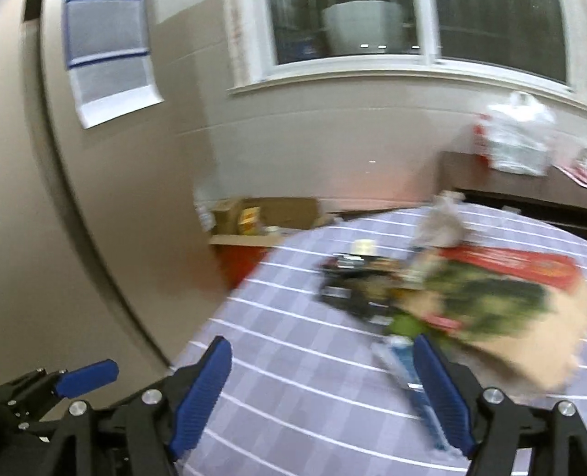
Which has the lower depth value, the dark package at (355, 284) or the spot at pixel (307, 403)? the spot at pixel (307, 403)
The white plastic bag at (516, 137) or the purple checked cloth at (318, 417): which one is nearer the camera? the purple checked cloth
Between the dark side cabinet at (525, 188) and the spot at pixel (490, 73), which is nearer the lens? the dark side cabinet at (525, 188)
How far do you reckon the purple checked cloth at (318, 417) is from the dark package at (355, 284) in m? 0.127 metres
